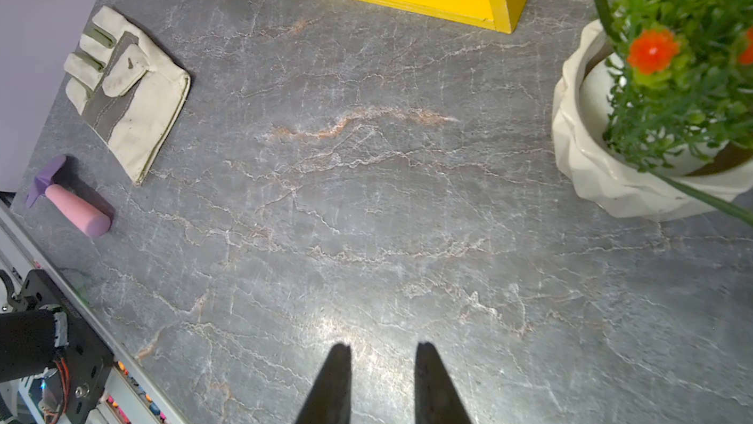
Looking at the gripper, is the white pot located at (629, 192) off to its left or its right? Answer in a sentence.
To center on the white pot located at (629, 192), the arm must translate right.
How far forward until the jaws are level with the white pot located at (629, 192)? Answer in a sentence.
Depth-wise, along the approach, the white pot located at (629, 192) lies in front of the fingers by 0.070 m.
